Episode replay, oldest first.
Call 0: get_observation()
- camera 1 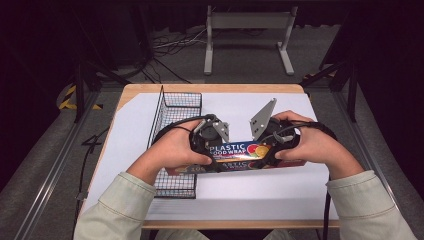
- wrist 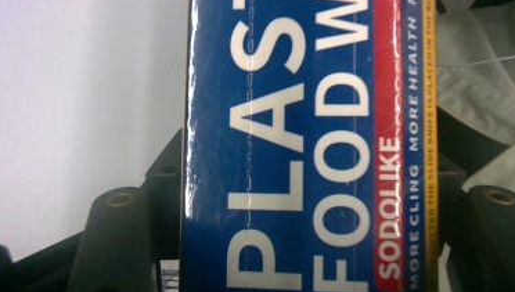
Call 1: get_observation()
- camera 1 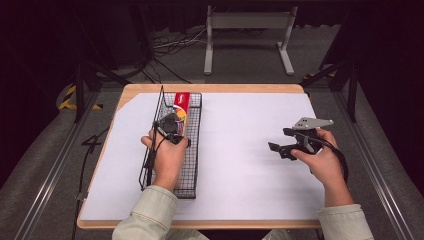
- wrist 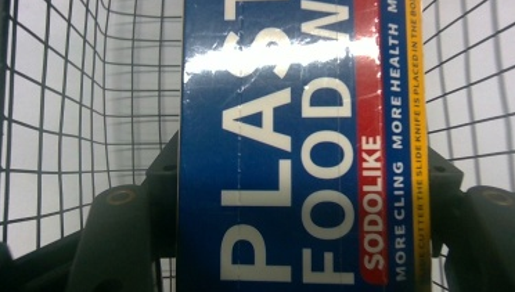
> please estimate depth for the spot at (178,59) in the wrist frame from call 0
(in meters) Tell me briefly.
It's roughly 0.265 m from the lens.
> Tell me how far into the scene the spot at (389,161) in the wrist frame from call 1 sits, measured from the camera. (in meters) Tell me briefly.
That's 0.067 m.
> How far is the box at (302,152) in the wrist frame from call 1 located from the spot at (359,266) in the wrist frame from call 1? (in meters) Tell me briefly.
My estimate is 0.028 m.
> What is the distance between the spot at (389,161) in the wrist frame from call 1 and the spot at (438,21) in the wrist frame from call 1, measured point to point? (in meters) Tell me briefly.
Looks like 0.139 m.
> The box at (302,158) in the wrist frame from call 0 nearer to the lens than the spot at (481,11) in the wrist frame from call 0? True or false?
True.
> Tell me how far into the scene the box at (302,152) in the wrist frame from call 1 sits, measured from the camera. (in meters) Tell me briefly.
Maybe 0.069 m.
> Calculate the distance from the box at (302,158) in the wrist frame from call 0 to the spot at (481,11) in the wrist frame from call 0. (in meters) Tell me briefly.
The distance is about 0.455 m.
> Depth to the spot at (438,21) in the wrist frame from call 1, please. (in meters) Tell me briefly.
Approximately 0.163 m.
